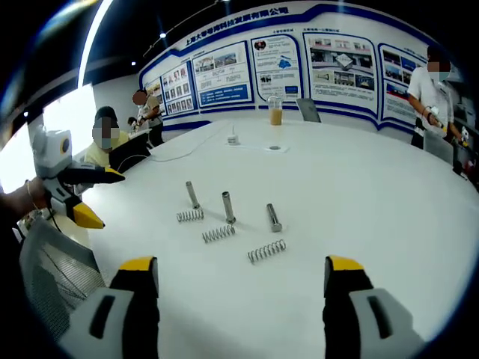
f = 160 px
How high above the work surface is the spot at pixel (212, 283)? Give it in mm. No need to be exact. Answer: ~0 millimetres
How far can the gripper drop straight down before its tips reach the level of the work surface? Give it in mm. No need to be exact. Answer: ~74 millimetres
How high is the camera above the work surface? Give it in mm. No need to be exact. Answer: ~193 millimetres
